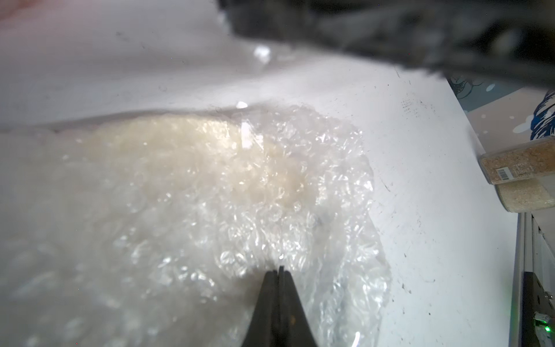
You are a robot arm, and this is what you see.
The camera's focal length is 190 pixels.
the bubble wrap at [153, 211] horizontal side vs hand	left
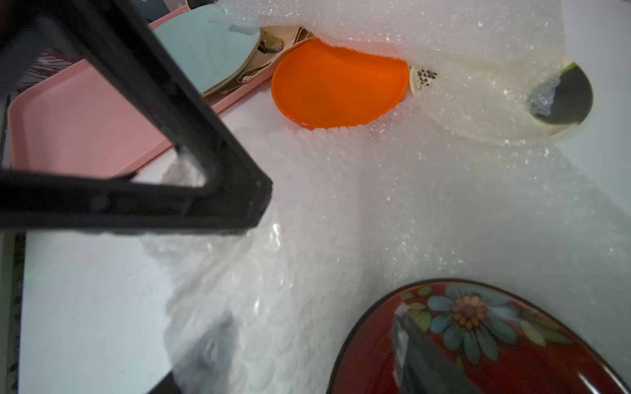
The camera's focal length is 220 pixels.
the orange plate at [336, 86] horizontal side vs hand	right
